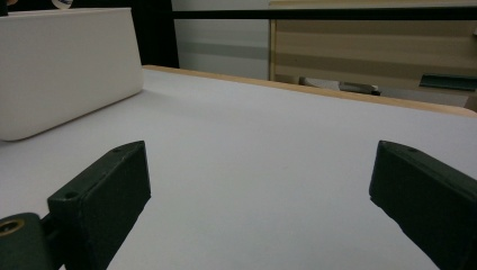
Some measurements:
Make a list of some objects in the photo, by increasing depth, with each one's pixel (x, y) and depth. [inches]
white plastic box: [57, 68]; 13.1 in
black metal bar: [438, 12]; 32.5 in
black metal bar: [439, 81]; 45.7 in
beige cabinet: [392, 54]; 47.6 in

